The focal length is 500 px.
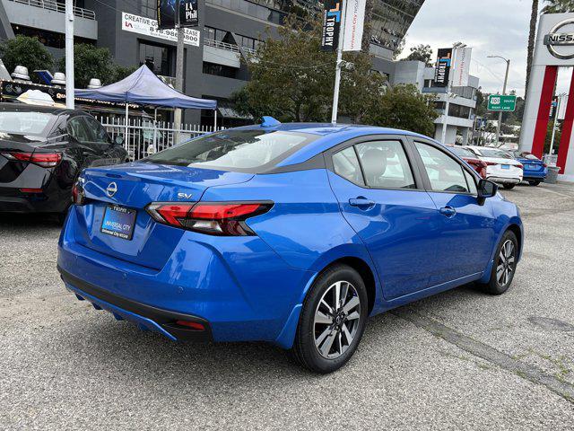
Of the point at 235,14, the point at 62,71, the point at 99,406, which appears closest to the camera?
the point at 99,406

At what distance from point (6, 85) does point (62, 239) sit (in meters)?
17.4

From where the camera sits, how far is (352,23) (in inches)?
634

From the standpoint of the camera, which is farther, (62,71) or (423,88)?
(423,88)

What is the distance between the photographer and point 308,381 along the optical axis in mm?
3074

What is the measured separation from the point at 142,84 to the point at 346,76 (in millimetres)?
11260

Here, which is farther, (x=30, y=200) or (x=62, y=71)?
(x=62, y=71)

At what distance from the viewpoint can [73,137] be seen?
22.1 ft

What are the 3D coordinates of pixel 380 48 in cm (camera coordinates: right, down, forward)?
(1177, -2100, 6234)

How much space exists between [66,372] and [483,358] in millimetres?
2812

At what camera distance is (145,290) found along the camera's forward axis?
2639mm

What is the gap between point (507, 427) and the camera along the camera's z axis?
271cm

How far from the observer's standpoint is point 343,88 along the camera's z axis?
77.8 feet

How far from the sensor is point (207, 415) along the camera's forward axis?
263 cm

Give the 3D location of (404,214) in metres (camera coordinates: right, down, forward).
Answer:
(0.84, -0.01, 3.55)

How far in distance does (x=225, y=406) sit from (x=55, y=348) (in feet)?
4.38

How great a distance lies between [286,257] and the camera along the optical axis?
2.74m

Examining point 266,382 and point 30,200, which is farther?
point 30,200

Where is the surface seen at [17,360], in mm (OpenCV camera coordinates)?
(-1682, 904, 3100)

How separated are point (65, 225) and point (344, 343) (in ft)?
6.58

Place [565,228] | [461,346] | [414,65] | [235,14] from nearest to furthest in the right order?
1. [461,346]
2. [565,228]
3. [235,14]
4. [414,65]

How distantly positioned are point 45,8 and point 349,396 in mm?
38882

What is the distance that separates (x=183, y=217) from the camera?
2.58 meters
